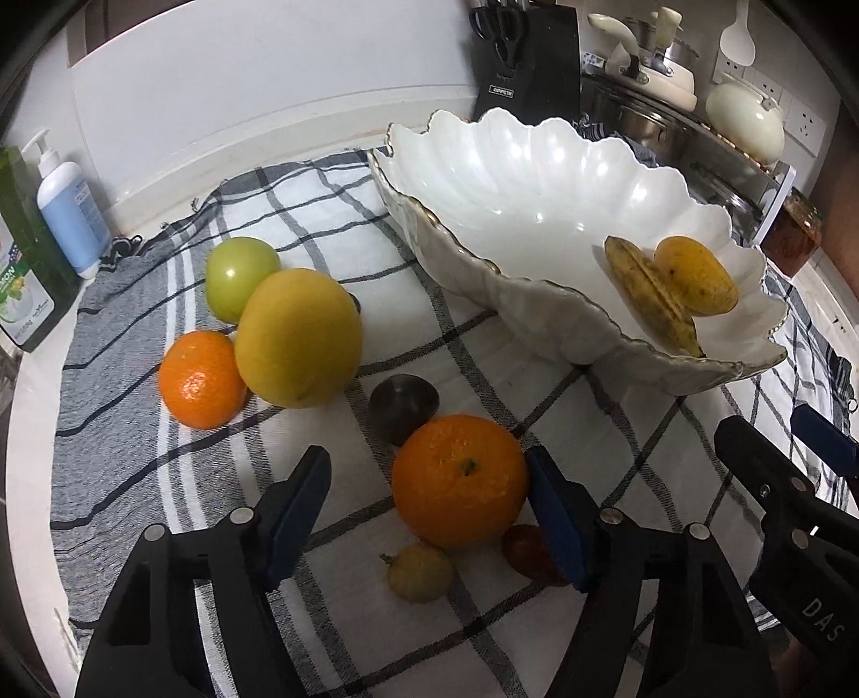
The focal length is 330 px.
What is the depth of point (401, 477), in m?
0.101
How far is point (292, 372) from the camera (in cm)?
11.2
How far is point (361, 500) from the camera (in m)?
0.122
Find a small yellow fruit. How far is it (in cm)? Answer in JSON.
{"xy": [419, 571], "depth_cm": 9.3}
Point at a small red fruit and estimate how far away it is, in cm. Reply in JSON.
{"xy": [529, 550], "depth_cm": 9.9}
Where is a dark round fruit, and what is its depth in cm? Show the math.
Pixel: (402, 408)
Edges: (374, 429), (426, 381)
Apparent size = √((426 - 374)² + (429 - 381)²) = 71 px
Real size ≈ 2.8 cm
Depth = focal length · real size / apparent size = 330 · 2.8 / 71 = 13.0 cm
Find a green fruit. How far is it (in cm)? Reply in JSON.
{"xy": [241, 276], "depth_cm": 14.1}
